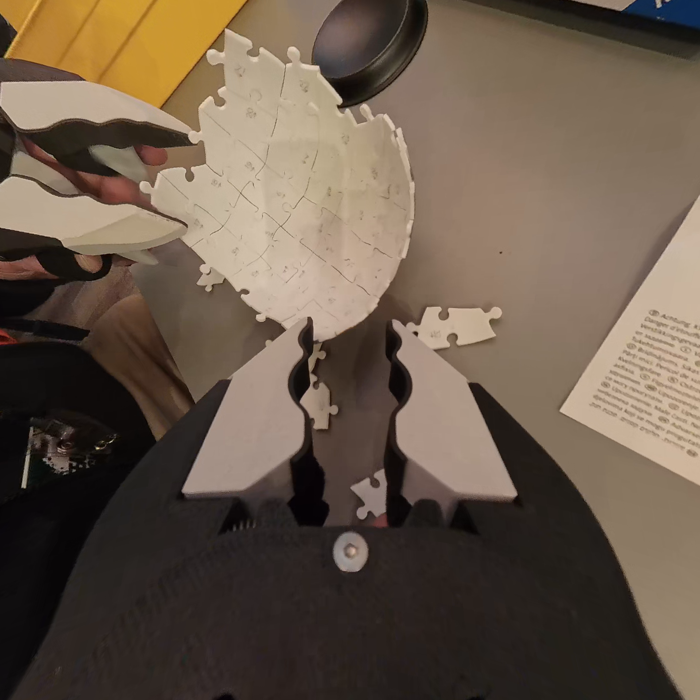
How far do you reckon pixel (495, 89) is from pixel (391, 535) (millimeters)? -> 229 mm
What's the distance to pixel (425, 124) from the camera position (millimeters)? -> 184 mm
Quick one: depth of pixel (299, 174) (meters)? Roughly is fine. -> 0.16 m
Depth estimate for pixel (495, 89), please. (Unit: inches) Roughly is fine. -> 7 in
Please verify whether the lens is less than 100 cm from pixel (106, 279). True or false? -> false
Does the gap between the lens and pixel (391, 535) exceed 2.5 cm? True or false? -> true
